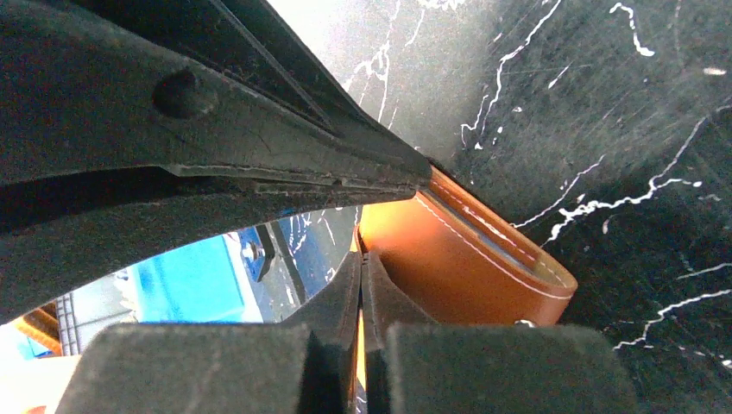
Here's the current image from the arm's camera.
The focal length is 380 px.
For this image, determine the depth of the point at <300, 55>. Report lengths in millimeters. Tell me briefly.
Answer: Looking through the camera, the point at <300, 55> is about 109 millimeters away.
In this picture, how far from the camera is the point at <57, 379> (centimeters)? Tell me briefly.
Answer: The point at <57, 379> is at a depth of 71.4 centimeters.
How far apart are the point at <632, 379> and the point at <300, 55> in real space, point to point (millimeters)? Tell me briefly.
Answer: The distance of the point at <632, 379> from the point at <300, 55> is about 121 millimeters.
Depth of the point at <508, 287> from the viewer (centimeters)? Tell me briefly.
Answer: The camera sees the point at <508, 287> at a depth of 10.4 centimeters.
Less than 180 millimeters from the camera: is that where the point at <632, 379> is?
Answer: yes
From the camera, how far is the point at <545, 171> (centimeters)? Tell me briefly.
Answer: From the lens, the point at <545, 171> is about 9.6 centimeters away.
